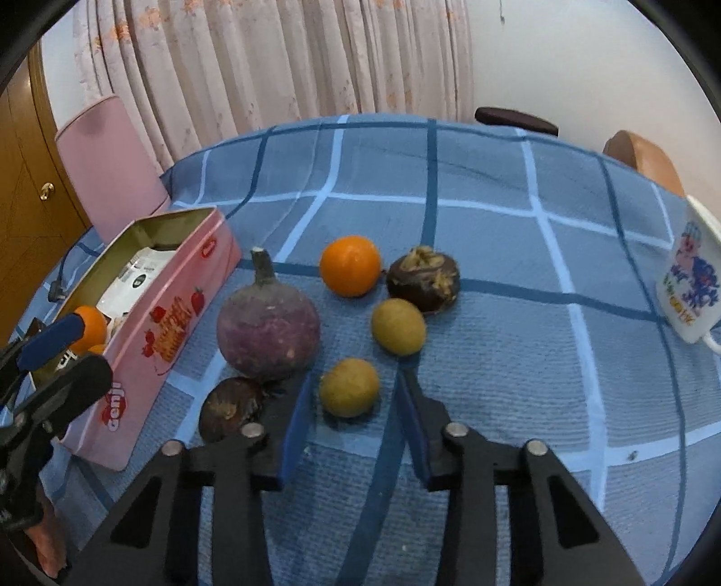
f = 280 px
<question>Which side of the photo, top or bottom, should a crop start from so that the dark stool at (x=494, y=116) disappears before the small yellow-brown fruit at (x=396, y=322)?</question>
<answer>Top.</answer>
<question>The dark stool at (x=494, y=116) would vanish from the frame earliest under a pan in which direction, left or right?</question>
<answer>Left.</answer>
